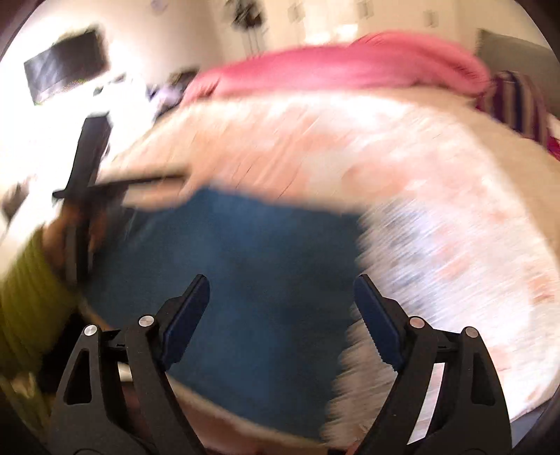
the surface at <231, 125> distance to camera ... 50.4cm.
camera depth of the surface at <155, 300> ... 18.4cm.
farther object (the surface at <266, 359> | the surface at <253, 162>) ... The surface at <253, 162>.
the surface at <233, 268> distance from lens ... 19.3cm.
distant one of the surface at <182, 154>, the surface at <317, 358> ... The surface at <182, 154>.
